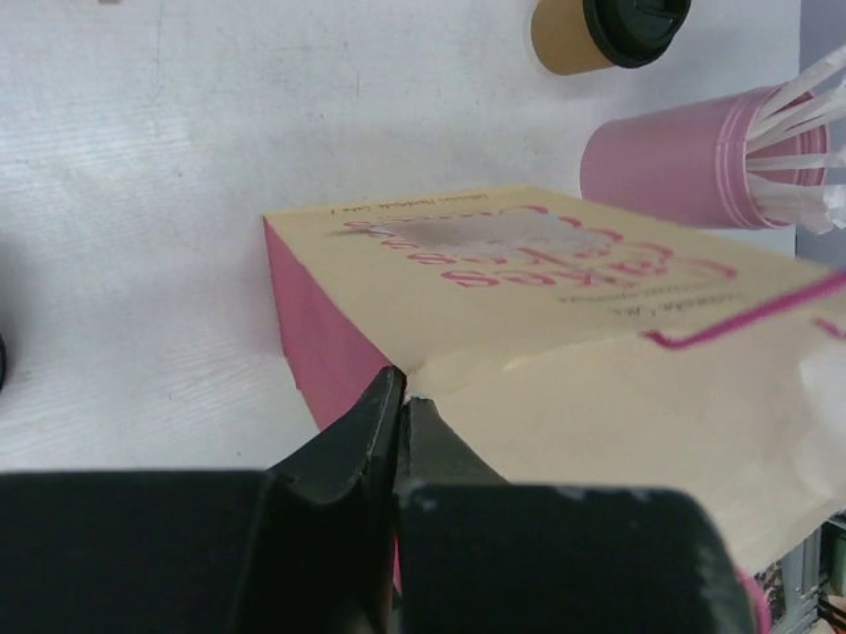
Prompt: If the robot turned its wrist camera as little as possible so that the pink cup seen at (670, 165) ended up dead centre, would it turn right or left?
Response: right

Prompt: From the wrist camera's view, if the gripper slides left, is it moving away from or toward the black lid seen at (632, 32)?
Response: away from

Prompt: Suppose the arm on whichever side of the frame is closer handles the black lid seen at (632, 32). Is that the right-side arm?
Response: yes

